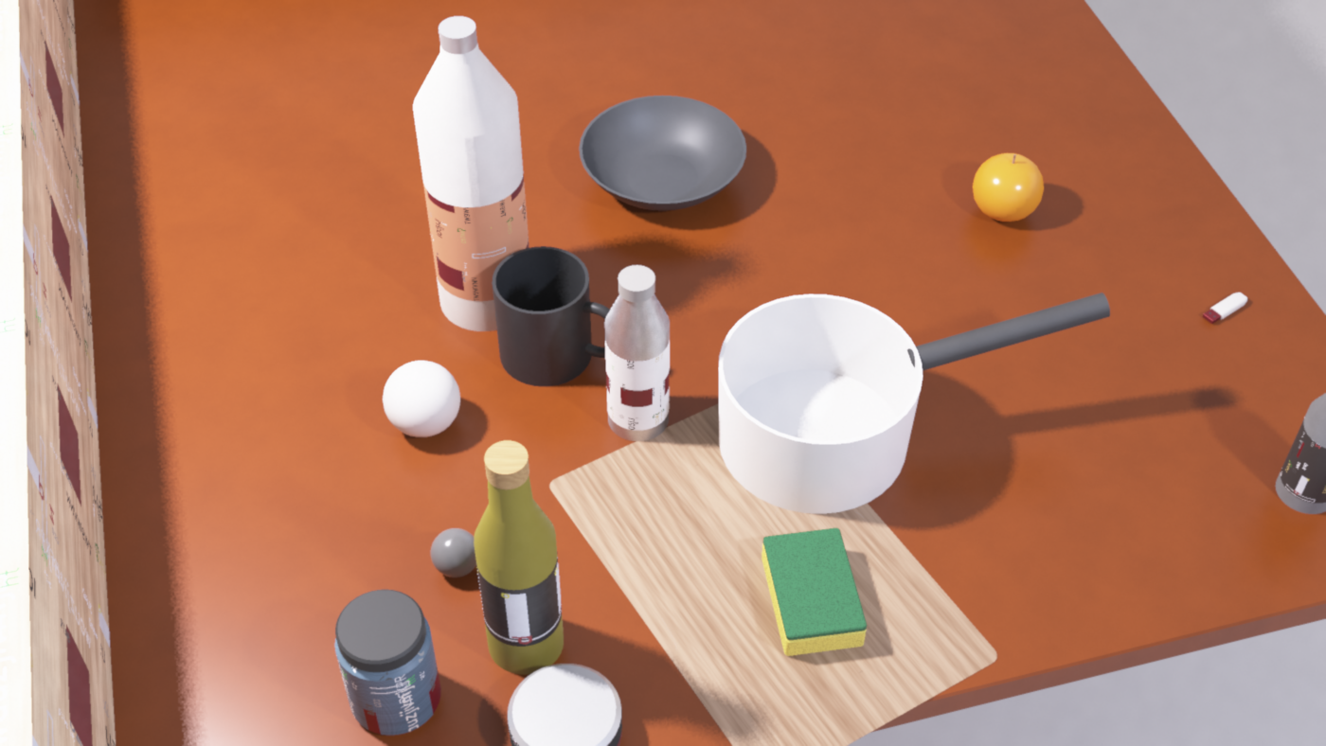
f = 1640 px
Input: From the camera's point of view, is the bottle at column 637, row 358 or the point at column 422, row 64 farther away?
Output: Comparing how far the point at column 422, row 64 and the bottle at column 637, row 358 are from the camera, the farther is the point at column 422, row 64.
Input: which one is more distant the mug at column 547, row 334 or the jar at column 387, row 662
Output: Of the mug at column 547, row 334 and the jar at column 387, row 662, the camera is farther from the mug.
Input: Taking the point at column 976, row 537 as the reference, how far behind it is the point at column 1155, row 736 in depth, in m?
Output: Along the optical axis, the point at column 1155, row 736 is offset behind the point at column 976, row 537 by 0.86 m.
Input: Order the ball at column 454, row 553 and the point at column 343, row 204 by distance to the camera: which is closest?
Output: For the ball at column 454, row 553 versus the point at column 343, row 204, closer to the camera is the ball at column 454, row 553.
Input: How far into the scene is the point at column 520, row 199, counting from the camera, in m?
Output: The depth of the point at column 520, row 199 is 1.44 m.
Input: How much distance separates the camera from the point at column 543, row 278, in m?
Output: Along the camera's viewing axis, the point at column 543, row 278 is 1.49 m out.
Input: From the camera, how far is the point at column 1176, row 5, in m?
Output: The point at column 1176, row 5 has a depth from the camera of 3.37 m.
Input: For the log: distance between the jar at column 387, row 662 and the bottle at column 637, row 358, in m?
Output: The 3D distance between the jar at column 387, row 662 and the bottle at column 637, row 358 comes to 0.34 m.
